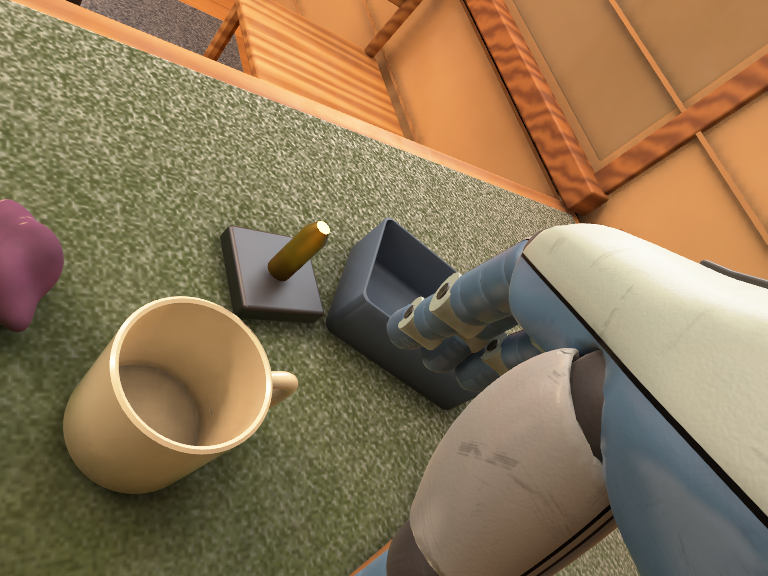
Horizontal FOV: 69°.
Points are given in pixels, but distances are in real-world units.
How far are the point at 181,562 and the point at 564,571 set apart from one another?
1.282 ft

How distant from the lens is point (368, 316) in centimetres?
47.7

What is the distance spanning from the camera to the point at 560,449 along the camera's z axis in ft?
0.234

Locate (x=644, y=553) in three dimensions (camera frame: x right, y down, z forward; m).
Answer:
(0.029, 0.029, 0.062)

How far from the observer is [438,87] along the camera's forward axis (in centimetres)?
144.6

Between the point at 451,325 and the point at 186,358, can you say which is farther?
the point at 186,358

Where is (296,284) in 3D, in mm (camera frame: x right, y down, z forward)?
(-75, -3, 478)

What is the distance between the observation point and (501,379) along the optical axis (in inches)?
3.26

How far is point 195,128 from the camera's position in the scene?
0.520 metres

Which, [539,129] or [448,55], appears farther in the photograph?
[448,55]

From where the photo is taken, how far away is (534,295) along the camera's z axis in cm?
9.9

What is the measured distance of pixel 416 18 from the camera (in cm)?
153.3

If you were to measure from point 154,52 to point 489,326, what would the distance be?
510 mm

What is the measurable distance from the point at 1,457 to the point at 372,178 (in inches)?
18.83

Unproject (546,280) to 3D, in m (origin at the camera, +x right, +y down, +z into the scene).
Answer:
(0.028, -0.001, 0.098)

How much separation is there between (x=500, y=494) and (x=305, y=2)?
7.098 ft

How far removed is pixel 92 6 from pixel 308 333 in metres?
1.585

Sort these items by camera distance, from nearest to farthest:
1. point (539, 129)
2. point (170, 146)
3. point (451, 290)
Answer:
point (451, 290), point (170, 146), point (539, 129)

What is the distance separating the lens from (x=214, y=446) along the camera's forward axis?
284mm

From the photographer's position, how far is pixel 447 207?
0.766m

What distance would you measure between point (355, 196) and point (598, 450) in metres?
0.581

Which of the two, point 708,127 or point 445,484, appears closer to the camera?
point 445,484

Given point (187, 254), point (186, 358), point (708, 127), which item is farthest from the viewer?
point (708, 127)
